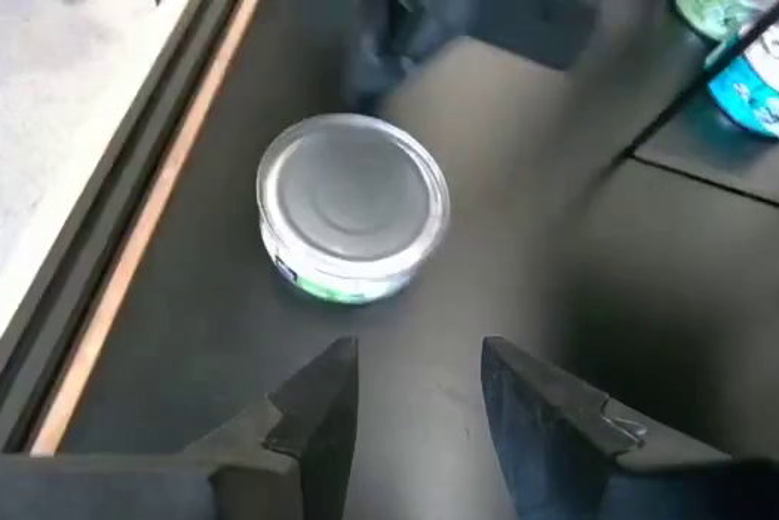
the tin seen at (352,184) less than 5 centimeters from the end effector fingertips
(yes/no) No
